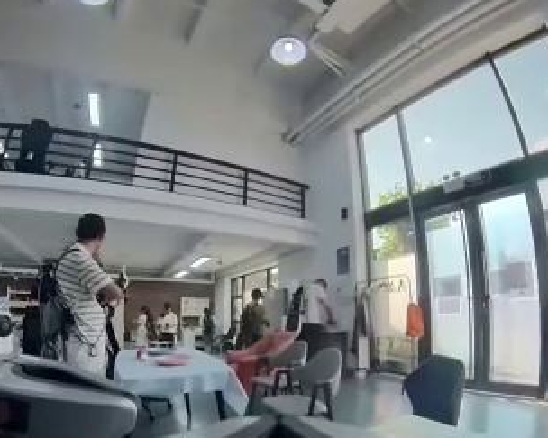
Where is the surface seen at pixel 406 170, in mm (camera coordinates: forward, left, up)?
(4138, -2080, 835)

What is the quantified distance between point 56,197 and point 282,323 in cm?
415.4

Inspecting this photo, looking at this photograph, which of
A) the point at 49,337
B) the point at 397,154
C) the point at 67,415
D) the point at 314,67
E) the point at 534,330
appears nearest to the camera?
the point at 67,415

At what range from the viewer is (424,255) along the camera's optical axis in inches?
139.68

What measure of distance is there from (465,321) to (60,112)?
28.490 feet

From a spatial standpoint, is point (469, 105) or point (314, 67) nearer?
point (469, 105)

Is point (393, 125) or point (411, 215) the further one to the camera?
point (393, 125)

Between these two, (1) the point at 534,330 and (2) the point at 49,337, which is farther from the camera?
(1) the point at 534,330

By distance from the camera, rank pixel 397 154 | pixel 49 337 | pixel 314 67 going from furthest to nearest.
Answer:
1. pixel 314 67
2. pixel 397 154
3. pixel 49 337

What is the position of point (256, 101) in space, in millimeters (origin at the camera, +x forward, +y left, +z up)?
(5866, 370, 2528)

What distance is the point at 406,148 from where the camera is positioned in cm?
424.4

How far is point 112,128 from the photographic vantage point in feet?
20.184

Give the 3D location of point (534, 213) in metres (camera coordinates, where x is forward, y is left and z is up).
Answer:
(2.408, -2.934, 0.229)

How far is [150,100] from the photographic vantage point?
15.994 feet

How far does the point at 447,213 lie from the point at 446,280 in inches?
36.36

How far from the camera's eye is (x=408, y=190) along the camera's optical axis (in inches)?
158.91

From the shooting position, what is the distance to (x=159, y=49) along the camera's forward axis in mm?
5112

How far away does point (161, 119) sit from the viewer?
487.6 centimetres

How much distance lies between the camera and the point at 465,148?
3362 mm

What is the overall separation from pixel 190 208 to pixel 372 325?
333.0 centimetres

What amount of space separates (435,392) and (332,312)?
3.405 metres

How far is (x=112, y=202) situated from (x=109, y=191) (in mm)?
161

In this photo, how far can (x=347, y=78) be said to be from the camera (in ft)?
16.315
